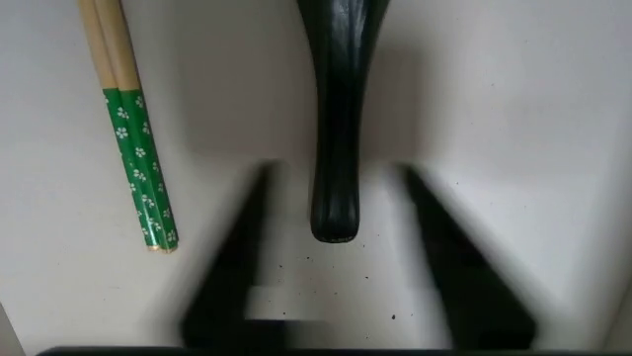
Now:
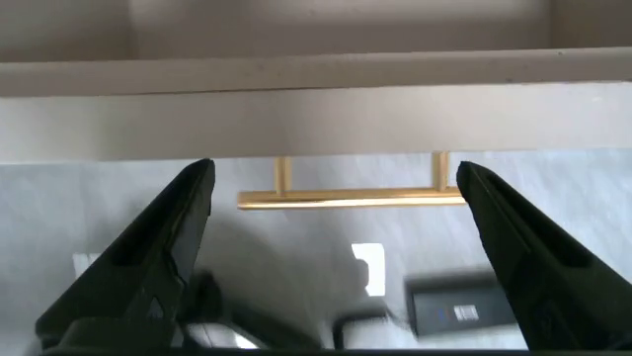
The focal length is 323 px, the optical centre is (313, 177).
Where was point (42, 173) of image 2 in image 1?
out of view
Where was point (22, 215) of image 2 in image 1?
out of view
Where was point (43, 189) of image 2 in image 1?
out of view
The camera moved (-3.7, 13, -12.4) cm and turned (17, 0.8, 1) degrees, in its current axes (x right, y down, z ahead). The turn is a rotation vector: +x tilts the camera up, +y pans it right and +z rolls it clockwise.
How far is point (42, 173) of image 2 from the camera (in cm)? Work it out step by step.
Same point in image 1: out of view, so can't triangulate
Estimated depth ~ 66.5 cm
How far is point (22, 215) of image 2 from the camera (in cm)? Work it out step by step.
Same point in image 1: out of view, so can't triangulate
Estimated depth ~ 67.1 cm
